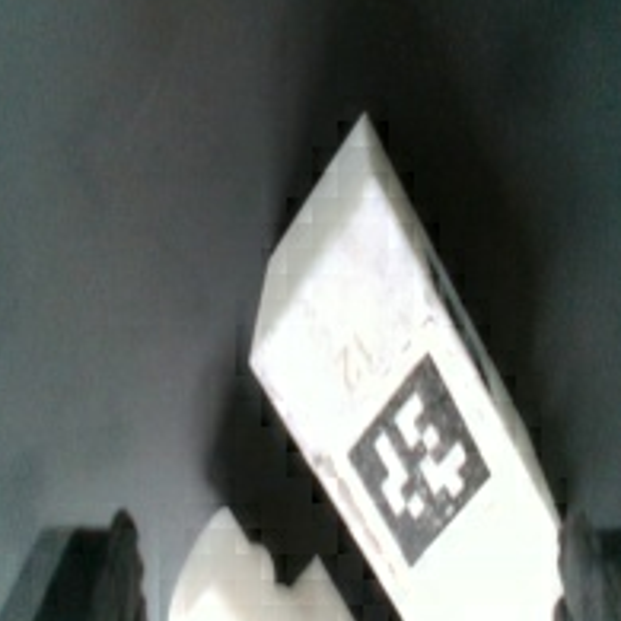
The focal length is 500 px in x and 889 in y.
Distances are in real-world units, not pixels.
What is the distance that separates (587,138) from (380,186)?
5.5 centimetres

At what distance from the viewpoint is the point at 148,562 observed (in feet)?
0.476

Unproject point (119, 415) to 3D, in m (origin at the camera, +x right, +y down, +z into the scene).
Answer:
(-0.051, 0.016, 0.135)

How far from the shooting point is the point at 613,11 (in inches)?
4.19

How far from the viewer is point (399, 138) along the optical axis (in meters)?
0.115

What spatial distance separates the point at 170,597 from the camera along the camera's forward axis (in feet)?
0.483

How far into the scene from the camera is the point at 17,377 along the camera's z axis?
5.27 inches

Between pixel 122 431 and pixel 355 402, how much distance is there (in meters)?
0.071

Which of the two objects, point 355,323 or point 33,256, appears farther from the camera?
point 33,256

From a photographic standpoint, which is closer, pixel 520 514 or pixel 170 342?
pixel 520 514

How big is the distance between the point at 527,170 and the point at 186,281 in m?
0.082

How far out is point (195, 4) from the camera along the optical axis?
0.363 feet

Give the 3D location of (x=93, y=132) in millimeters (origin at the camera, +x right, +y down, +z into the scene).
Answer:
(-51, -23, 118)

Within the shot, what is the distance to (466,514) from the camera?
0.101 m

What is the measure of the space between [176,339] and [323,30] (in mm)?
57

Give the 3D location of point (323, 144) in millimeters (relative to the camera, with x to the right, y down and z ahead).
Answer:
(3, -22, 116)

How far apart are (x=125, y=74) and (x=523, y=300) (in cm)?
9.8

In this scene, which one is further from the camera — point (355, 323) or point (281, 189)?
point (281, 189)

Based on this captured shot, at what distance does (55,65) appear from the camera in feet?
0.378

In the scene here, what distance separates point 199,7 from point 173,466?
6.8 centimetres

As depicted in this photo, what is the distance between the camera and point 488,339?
4.90 inches
